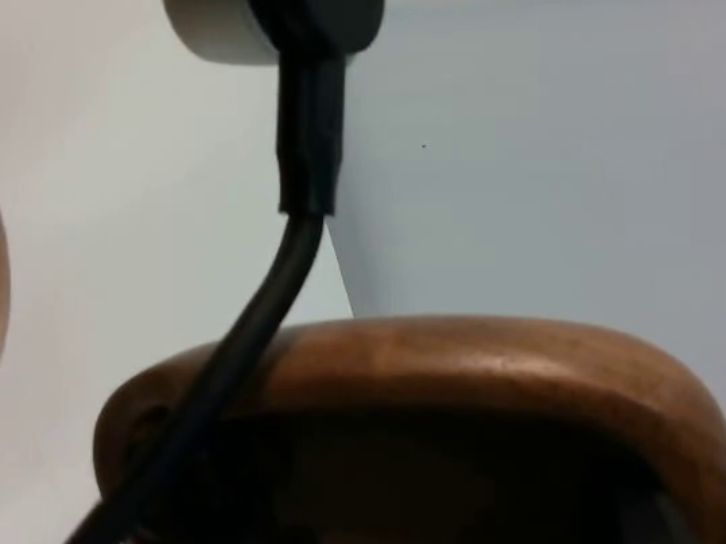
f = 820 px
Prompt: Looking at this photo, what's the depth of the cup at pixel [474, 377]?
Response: 3.8 inches.

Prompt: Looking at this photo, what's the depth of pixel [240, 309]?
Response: 21.4 inches.

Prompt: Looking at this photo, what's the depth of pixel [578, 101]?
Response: 18.8 inches.

